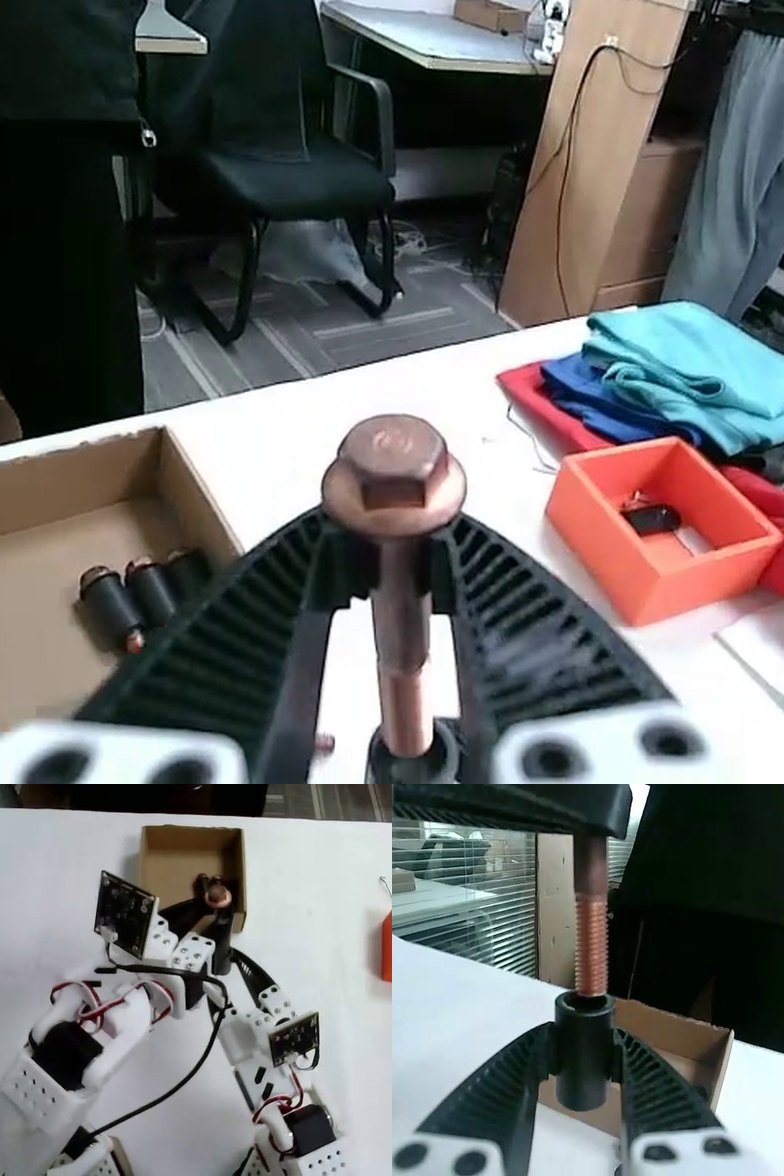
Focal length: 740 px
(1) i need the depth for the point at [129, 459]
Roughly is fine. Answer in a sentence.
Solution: The picture puts the point at [129, 459] at a depth of 17 inches.
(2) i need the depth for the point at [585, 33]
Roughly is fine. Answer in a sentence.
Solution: The picture puts the point at [585, 33] at a depth of 69 inches.
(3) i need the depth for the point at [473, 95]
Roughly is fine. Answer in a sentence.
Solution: The picture puts the point at [473, 95] at a depth of 96 inches.
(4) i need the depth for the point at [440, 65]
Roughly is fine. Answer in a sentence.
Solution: The picture puts the point at [440, 65] at a depth of 70 inches.
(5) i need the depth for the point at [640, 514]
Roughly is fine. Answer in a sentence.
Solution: The picture puts the point at [640, 514] at a depth of 19 inches.
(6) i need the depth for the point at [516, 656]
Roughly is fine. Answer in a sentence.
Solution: The picture puts the point at [516, 656] at a depth of 4 inches.
